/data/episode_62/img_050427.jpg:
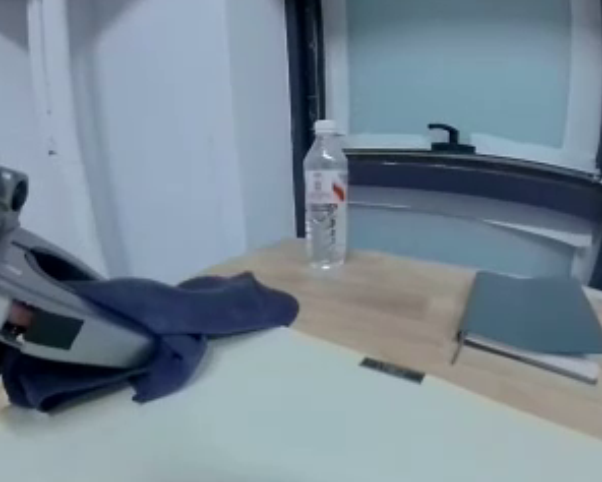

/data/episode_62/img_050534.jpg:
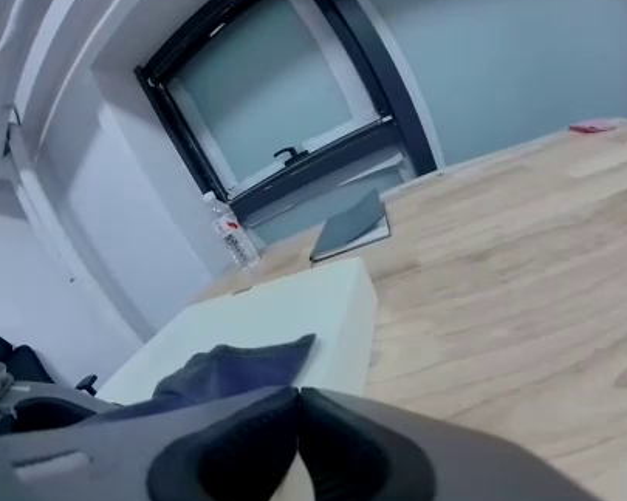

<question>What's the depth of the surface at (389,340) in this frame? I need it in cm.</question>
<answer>19.3 cm.</answer>
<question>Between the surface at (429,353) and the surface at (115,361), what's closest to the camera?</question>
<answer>The surface at (429,353).</answer>
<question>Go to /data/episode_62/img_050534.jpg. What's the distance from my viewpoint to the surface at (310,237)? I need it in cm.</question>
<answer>60.4 cm.</answer>
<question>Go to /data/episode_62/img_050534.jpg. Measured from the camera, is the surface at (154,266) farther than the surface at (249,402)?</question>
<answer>Yes.</answer>
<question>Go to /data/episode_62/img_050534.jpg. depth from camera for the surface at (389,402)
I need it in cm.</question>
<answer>14.0 cm.</answer>
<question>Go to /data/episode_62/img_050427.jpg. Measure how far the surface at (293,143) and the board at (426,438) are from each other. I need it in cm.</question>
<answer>99.8 cm.</answer>
